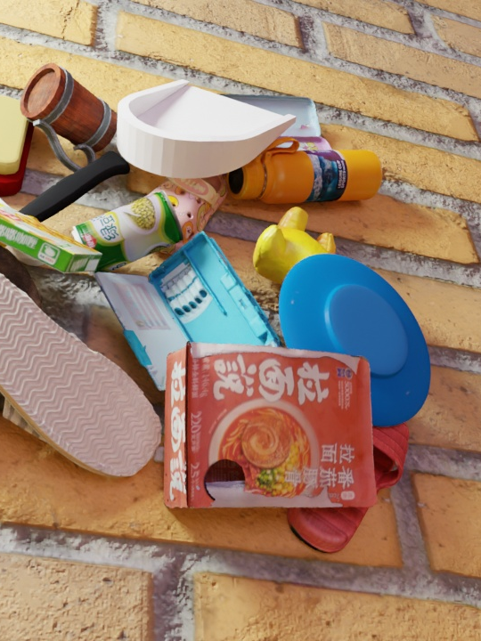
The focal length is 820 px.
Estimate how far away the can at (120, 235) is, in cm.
98.2
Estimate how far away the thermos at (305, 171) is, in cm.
119.4
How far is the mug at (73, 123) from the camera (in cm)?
108.7
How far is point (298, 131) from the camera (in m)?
1.244
